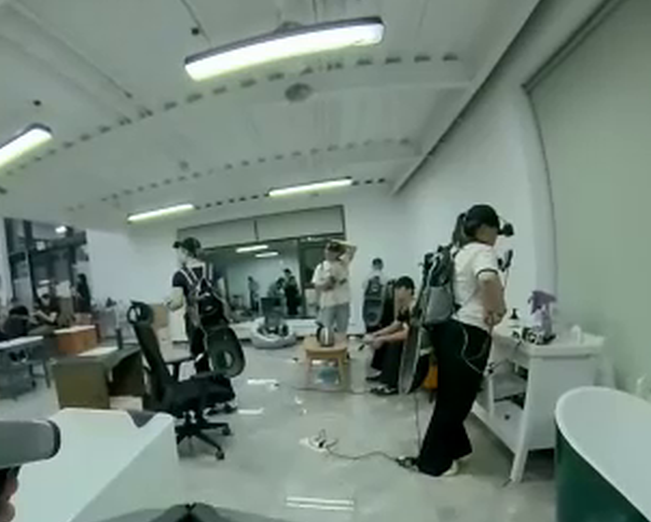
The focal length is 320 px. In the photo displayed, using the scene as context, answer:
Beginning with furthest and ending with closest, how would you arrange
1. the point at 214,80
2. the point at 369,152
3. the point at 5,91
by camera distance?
the point at 369,152 → the point at 214,80 → the point at 5,91

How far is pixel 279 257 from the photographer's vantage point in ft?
16.670

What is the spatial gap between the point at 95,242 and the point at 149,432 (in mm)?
4395

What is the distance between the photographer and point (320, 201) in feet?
17.300

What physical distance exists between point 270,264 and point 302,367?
1.681 m

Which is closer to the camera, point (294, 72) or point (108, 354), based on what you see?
point (108, 354)

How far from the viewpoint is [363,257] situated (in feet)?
17.415

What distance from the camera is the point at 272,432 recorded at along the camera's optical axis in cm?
231.1

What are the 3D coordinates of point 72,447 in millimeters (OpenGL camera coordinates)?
(-1016, -757, -921)

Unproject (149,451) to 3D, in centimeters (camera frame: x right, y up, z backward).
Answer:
(-67.3, -76.7, -103.2)

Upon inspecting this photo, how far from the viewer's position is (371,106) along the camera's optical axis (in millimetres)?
3571

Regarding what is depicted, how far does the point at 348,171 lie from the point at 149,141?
2.842 meters

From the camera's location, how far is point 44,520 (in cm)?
48.6

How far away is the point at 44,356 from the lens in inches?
133.30

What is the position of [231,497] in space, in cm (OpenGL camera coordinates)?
(-42.9, -127.7, -143.7)

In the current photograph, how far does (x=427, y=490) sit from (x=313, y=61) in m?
3.055

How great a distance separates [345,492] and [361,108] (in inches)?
136.59

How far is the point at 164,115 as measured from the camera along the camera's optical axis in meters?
2.806

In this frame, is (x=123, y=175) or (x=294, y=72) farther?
(x=123, y=175)

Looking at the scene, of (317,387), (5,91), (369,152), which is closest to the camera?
(5,91)

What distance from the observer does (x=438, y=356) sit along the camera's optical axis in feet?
6.221

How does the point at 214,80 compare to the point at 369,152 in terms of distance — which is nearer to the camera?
the point at 214,80

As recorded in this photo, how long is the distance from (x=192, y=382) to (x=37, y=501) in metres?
1.405
